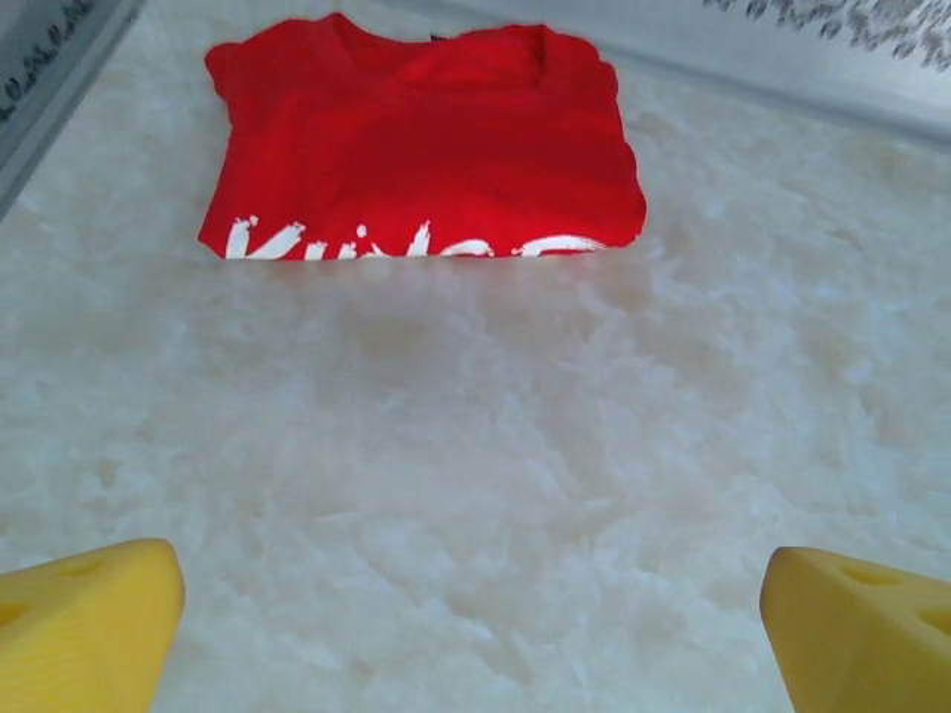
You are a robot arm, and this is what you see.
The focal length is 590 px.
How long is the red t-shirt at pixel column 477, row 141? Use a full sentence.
In real life, the red t-shirt at pixel column 477, row 141 is about 0.230 m long.
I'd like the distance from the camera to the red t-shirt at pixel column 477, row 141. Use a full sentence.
Relative to the camera, the red t-shirt at pixel column 477, row 141 sits at a depth of 0.330 m.
